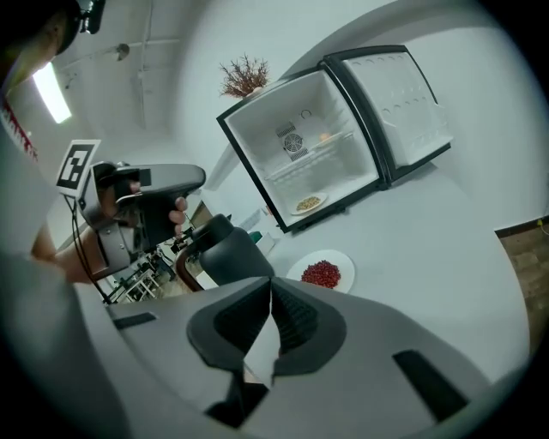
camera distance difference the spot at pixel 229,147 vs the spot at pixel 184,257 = 99.6 cm
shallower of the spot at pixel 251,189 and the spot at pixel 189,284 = the spot at pixel 189,284
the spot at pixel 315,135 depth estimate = 53.0 cm
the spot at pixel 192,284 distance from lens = 21.6 cm
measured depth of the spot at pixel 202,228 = 24.4 cm
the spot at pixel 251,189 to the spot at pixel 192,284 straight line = 144.2 cm
